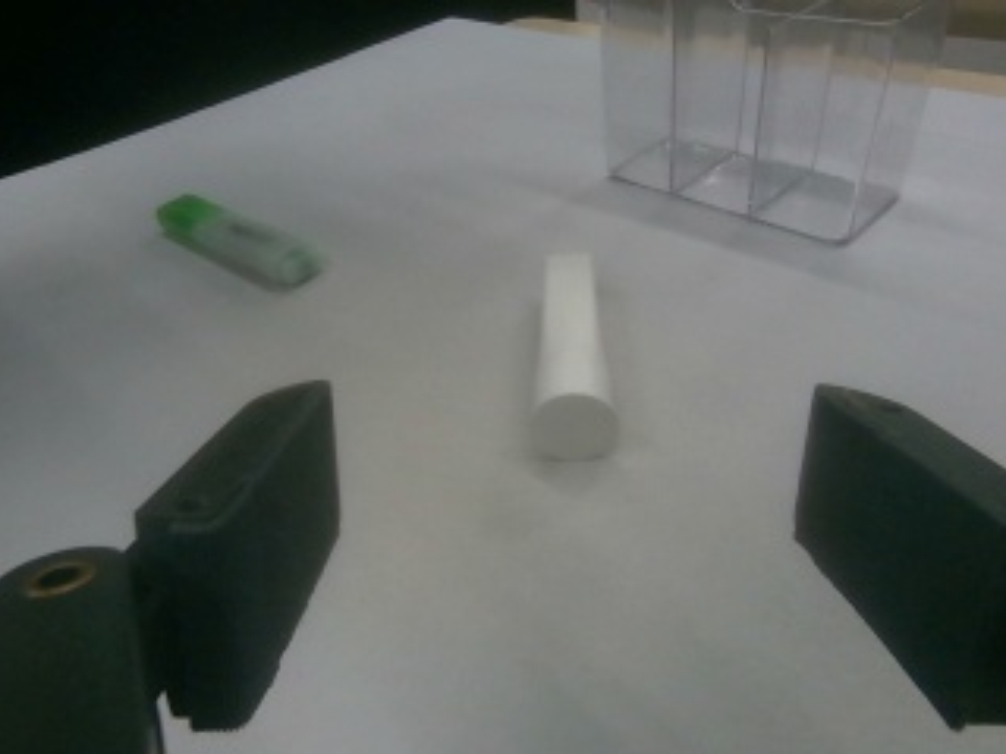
What distance is the white cylinder from the camera at? Give it in cm.
Answer:
20
5 cm wide hole, the white cylinder pass or not
(yes/no)
Answer:
Yes
